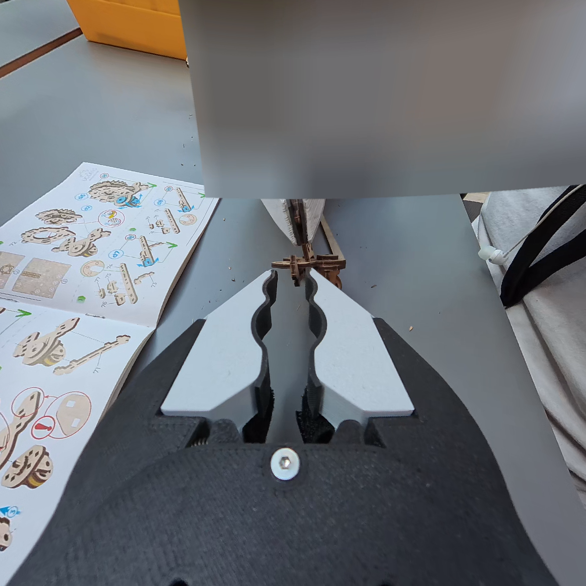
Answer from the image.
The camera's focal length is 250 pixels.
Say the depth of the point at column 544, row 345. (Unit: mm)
About 187 mm
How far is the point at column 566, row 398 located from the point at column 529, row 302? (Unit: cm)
About 7.0 cm
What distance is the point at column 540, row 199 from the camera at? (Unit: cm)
About 19.8 cm
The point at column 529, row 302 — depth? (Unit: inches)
About 7.7 in
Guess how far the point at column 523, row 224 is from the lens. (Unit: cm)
About 20.5 cm
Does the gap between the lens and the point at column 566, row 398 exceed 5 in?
Yep
